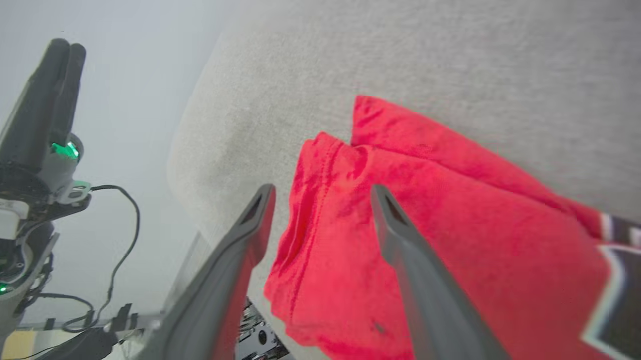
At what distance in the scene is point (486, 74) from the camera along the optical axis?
0.143 m

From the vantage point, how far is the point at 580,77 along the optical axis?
0.115 meters

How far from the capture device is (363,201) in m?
0.163

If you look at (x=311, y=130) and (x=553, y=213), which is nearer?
(x=553, y=213)

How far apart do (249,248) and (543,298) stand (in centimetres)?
12.6

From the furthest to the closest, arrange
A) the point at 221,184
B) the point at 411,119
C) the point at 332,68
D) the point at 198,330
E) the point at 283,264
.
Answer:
the point at 221,184 → the point at 332,68 → the point at 283,264 → the point at 411,119 → the point at 198,330

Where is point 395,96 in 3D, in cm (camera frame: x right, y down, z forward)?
(5.5, -5.8, 17.8)

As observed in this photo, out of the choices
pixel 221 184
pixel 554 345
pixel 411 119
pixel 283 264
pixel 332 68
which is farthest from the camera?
pixel 221 184

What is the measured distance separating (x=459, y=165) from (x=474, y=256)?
0.158 feet

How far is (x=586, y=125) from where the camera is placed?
109 mm

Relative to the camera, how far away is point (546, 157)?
11.7 centimetres

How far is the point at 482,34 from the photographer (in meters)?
0.151

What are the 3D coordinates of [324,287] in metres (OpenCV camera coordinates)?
(0.003, 0.075, 0.167)

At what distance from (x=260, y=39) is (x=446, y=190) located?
1.071 ft

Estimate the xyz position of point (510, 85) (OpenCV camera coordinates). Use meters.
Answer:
(0.106, -0.051, 0.134)

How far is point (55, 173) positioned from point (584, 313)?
12.95 inches

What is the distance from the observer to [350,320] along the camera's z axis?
0.152 metres

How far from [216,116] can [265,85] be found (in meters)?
0.117

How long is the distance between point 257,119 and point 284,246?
16.1 cm

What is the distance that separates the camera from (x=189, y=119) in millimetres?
445

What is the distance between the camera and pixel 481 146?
13.6 cm

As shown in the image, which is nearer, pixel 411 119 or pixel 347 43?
pixel 411 119

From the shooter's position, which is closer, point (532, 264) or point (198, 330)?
point (198, 330)
